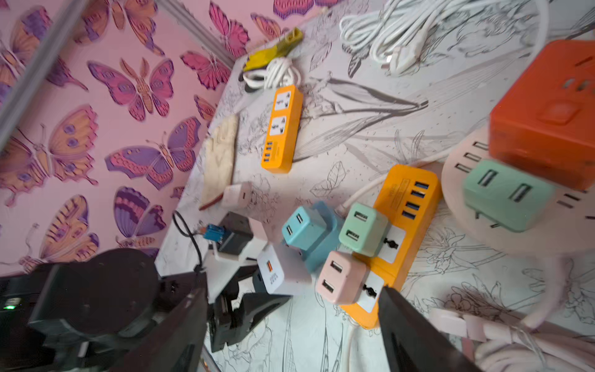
Q: How far from the camera would you say the spot at pixel (438, 158) is?
A: 9.3 in
Q: How far from the camera would you say the spot at pixel (539, 32) is?
A: 8.3 in
Q: How far from the camera would you say the spot at pixel (253, 88) is?
A: 22.4 in
Q: How far from the camera would you say the spot at pixel (288, 280) is?
A: 8.9 in
Q: How far from the camera would you say the spot at pixel (420, 158) is?
A: 9.8 in
Q: How far from the camera would you say the spot at pixel (411, 258) is?
A: 8.2 in
Q: How much distance separates the camera from the spot at pixel (196, 315)?
A: 3.5 in
